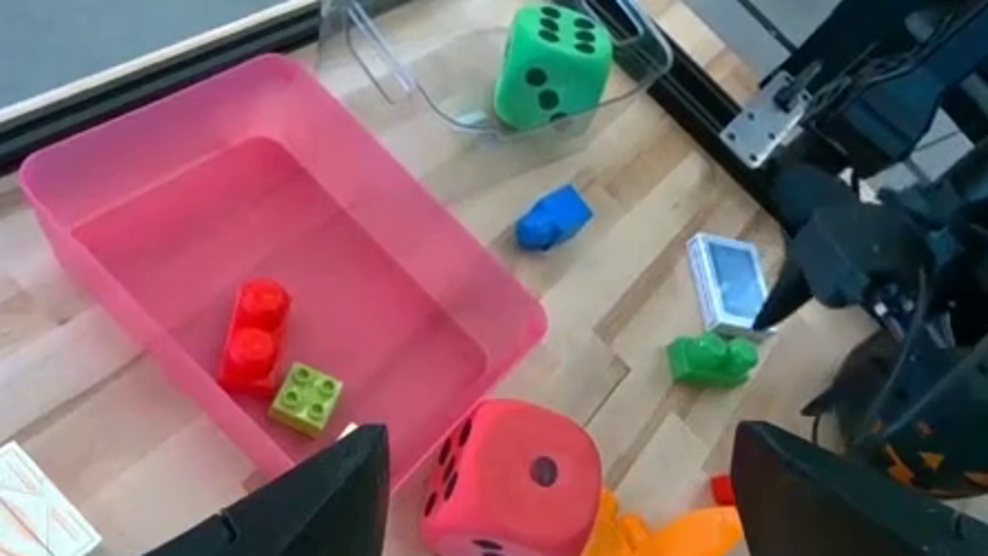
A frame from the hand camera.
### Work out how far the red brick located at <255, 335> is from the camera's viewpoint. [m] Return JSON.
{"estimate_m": 0.403}

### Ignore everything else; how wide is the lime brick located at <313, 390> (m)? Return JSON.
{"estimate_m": 0.030}

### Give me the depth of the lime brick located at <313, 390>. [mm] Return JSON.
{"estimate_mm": 417}

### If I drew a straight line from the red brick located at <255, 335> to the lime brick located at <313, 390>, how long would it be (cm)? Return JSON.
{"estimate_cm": 4.5}

